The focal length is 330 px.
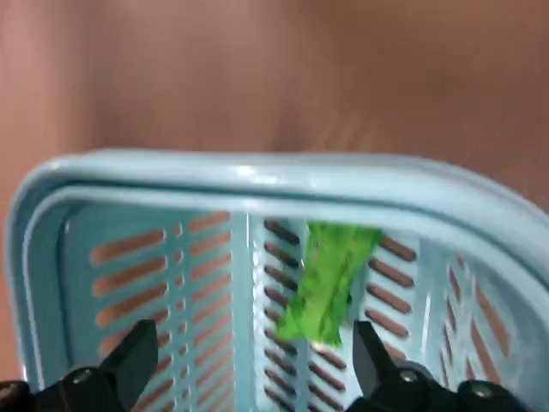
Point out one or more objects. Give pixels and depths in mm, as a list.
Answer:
- snack [326,278]: 249 mm

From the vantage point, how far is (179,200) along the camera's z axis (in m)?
0.104

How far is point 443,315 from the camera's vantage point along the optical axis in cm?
23.2

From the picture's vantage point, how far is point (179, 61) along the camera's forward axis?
1.025ft

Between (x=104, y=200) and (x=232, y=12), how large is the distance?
233mm

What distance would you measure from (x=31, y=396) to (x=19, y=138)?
18.34 inches

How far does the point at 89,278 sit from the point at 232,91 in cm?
19.5

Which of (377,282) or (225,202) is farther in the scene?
(377,282)

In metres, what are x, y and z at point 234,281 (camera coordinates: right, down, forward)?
(-0.036, 0.065, 0.290)

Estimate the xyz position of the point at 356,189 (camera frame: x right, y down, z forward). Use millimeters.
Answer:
(20, -5, 83)

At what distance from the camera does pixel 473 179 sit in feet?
0.264

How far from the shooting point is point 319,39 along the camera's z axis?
0.832ft

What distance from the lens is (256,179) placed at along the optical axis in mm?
90

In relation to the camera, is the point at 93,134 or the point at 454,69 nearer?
the point at 454,69

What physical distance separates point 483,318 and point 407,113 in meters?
0.140

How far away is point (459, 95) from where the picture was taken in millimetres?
220

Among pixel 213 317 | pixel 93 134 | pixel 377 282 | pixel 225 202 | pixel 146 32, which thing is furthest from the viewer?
pixel 93 134

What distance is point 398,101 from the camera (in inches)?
9.33
